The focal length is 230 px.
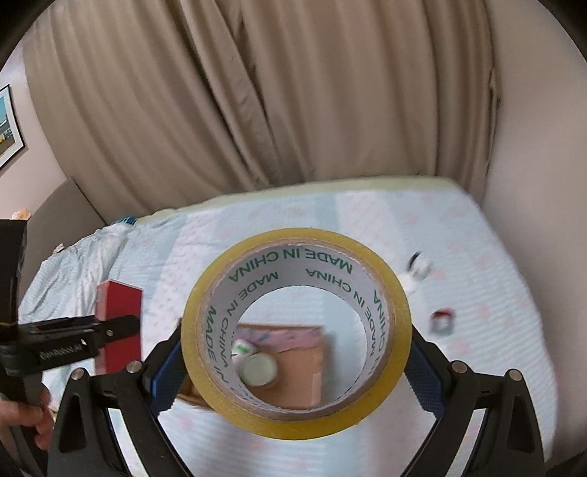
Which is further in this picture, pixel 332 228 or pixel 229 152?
pixel 229 152

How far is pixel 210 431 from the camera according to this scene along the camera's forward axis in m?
0.330

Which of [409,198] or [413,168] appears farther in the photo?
[413,168]

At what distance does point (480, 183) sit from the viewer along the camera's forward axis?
0.711 meters

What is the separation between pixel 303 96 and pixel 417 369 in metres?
0.812

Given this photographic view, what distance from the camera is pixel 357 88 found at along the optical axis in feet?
1.991

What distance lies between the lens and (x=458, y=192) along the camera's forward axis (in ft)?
2.238

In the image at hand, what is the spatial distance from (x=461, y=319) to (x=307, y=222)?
0.517 metres

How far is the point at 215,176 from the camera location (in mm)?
906

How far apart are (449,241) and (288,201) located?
0.547 metres

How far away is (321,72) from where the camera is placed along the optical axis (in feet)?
1.907

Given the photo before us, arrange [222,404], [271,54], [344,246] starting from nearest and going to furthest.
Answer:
[222,404]
[344,246]
[271,54]

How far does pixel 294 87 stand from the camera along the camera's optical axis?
0.669 metres

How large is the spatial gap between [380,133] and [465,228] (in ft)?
1.408

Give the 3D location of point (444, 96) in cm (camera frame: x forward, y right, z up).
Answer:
(57.5, 53.8, 52.1)

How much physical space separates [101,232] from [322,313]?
112.6 centimetres

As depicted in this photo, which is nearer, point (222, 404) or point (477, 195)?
point (222, 404)

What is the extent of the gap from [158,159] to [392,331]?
1051 mm

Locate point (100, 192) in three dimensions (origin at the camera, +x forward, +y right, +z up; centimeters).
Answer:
(93.7, -107.5, 27.5)

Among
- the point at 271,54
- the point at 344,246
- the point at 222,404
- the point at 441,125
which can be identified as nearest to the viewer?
the point at 222,404

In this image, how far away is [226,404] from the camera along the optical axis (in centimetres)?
6.5

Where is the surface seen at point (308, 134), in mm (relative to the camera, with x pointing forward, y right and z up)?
(793, 55, 386)

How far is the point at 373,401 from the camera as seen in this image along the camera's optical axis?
0.209 ft
